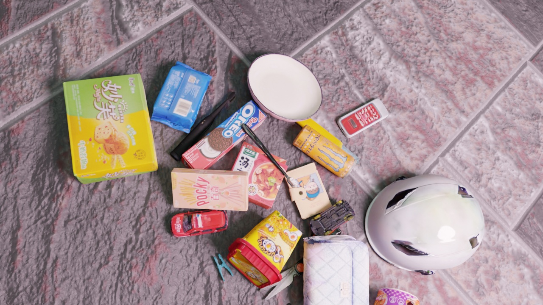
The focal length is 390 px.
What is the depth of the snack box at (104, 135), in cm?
82.0
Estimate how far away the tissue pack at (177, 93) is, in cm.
88.0
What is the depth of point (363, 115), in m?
0.964
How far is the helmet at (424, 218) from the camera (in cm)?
86.1
